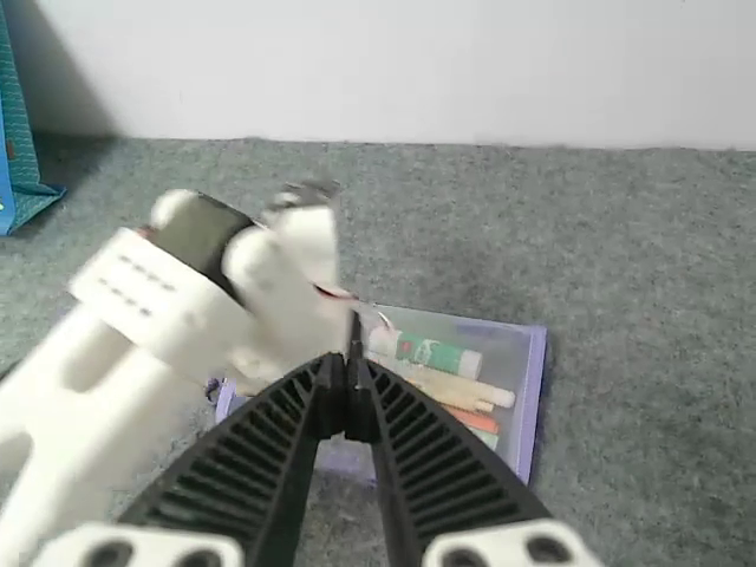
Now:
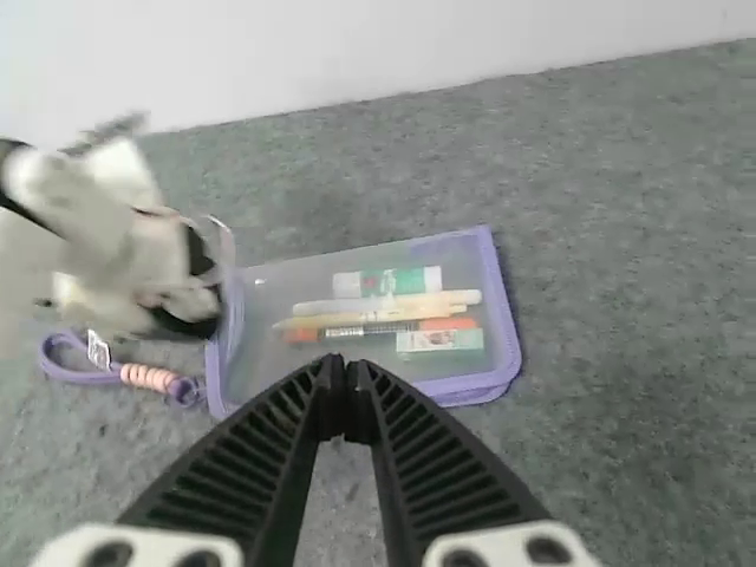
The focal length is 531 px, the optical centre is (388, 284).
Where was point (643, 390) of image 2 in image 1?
out of view
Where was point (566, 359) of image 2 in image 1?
[703, 495]
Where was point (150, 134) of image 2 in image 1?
[290, 140]
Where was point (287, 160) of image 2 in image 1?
[424, 194]
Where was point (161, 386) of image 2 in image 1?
hidden
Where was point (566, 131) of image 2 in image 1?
[740, 226]
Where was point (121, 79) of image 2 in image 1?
[281, 86]
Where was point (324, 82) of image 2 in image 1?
[478, 121]
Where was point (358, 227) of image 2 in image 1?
[487, 283]
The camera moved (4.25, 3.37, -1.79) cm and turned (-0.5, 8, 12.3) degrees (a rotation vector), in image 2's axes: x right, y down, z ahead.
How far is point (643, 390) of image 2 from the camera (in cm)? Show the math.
Match in image 1: out of view, so can't triangulate
Depth by eye ≈ 33.8 cm
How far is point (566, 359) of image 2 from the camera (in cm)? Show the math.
Match in image 1: (703, 495)
Lens distortion: small
With the camera's turn undone = (703, 495) rotated by (0.5, -8, -12.3) degrees = (643, 416)
Shift in x = 643 - 566 = 77 px
Pixels from centre = 643 - 388 = 255 px
Depth = (focal length × move right - pixels from centre × move ahead) / shift = (531 × 4.25 - 255 × (-1.79)) / 77 = (2256.75 - (-456.45)) / 77 = 2713.2 / 77 = 35.2 cm
